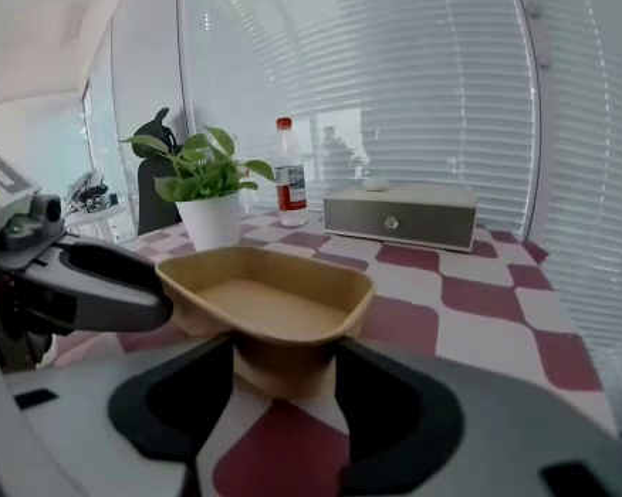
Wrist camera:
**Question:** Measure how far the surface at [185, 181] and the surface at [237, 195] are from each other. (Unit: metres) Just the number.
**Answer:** 0.085

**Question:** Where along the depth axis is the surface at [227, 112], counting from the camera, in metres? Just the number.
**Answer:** 0.628

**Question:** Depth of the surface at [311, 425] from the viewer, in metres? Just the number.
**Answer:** 0.105

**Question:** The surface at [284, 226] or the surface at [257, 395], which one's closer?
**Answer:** surface at [257, 395]

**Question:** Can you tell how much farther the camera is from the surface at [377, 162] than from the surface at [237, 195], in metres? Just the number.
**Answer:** 0.162

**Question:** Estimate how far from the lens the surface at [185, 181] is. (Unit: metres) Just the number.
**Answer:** 0.251

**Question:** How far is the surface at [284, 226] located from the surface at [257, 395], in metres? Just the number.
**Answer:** 0.366

